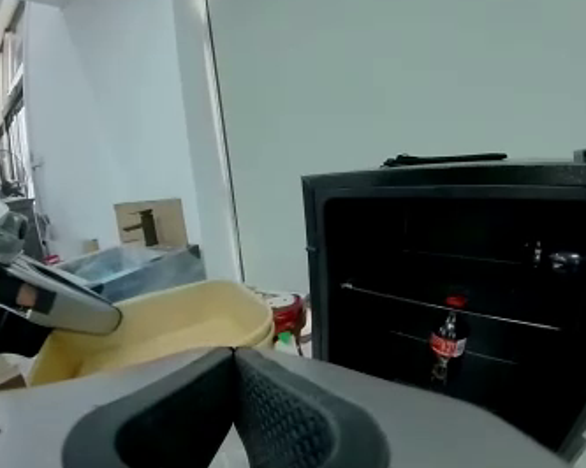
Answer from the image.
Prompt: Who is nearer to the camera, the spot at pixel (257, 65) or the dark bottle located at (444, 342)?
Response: The dark bottle located at (444, 342)

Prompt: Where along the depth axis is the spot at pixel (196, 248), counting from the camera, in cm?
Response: 106.1 centimetres

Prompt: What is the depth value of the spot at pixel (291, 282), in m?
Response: 1.255 metres

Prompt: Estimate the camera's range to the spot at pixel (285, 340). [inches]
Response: 41.7 inches

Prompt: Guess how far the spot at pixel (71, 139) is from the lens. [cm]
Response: 139.6 centimetres

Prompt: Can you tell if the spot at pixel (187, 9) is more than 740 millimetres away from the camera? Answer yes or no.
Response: Yes

